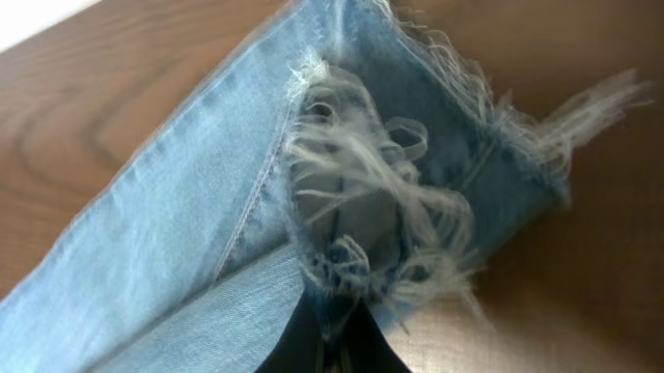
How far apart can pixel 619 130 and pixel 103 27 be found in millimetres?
291

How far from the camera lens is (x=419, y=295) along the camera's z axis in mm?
117

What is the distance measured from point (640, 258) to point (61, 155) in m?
0.320

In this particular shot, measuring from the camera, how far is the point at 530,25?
0.109 m

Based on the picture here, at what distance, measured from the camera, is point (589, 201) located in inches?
3.85

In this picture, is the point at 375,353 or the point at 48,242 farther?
the point at 48,242

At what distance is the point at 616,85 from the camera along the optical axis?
0.319 feet

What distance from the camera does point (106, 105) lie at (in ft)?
0.723

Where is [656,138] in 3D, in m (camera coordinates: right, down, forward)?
(0.090, -0.013, 0.092)

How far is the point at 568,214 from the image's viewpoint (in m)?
0.100

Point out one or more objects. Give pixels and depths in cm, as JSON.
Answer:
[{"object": "frayed hem", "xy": [363, 175], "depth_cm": 12.8}]

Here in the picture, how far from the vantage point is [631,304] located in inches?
3.59

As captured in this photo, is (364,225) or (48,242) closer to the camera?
(364,225)

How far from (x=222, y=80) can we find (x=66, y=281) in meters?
0.177

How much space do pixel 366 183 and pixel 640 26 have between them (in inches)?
3.66

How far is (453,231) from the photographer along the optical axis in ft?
0.371

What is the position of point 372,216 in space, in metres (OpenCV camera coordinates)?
(0.016, 0.011, 0.125)

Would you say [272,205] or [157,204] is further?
[157,204]
